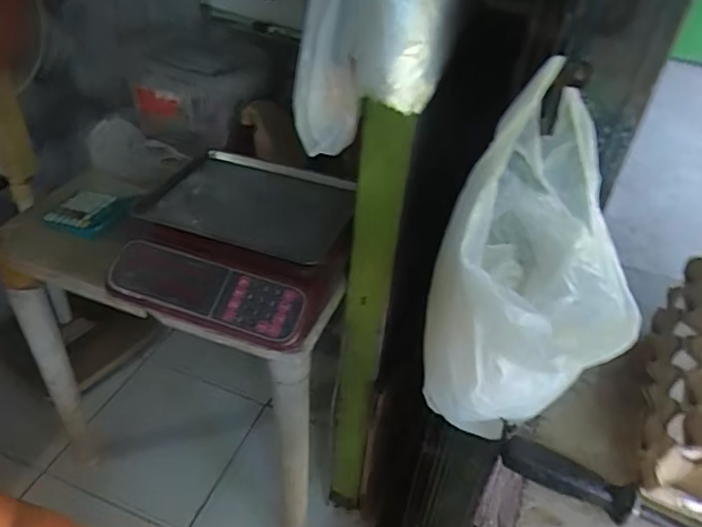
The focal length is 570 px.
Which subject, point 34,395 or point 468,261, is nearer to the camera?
point 468,261

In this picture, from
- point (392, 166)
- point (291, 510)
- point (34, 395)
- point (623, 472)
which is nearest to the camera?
point (623, 472)

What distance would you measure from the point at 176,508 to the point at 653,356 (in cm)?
116.2

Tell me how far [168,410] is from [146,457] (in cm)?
13.8

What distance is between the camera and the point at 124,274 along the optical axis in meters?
0.881

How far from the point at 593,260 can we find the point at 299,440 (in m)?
0.600

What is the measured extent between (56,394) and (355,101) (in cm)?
96.6

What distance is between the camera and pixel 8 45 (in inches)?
41.95

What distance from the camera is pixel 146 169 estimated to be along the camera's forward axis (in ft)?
3.636

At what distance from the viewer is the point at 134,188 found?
1.143 meters

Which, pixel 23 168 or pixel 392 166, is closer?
pixel 392 166

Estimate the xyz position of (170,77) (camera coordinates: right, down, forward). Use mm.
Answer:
(-377, -388, 1189)

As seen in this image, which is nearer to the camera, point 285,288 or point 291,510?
point 285,288

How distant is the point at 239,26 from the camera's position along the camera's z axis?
1.250 m

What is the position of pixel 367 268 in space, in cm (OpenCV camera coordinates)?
(2.7, 0.7, 92.1)

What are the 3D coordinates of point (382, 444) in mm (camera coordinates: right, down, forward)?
(63, 359, 1128)

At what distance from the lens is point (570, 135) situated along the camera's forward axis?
0.595 metres

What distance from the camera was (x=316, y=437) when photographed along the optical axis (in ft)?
5.033

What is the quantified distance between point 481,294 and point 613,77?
26.2 cm

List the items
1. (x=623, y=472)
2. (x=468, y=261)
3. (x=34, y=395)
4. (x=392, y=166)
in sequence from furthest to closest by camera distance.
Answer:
(x=34, y=395)
(x=392, y=166)
(x=623, y=472)
(x=468, y=261)

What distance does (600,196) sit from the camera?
0.619m

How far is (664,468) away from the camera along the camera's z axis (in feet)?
1.712

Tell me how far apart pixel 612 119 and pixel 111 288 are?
0.711 m
